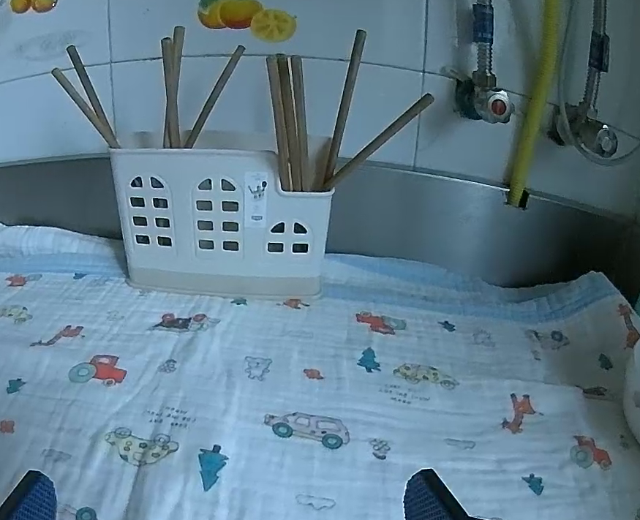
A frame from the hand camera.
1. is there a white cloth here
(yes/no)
Yes
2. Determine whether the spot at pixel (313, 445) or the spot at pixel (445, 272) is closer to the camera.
spot at pixel (313, 445)
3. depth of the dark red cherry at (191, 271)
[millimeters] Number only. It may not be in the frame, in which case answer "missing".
missing
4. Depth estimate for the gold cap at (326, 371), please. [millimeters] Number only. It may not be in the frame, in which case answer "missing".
missing
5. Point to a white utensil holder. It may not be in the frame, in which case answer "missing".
(225, 223)
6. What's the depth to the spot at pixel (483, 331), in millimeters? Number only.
411
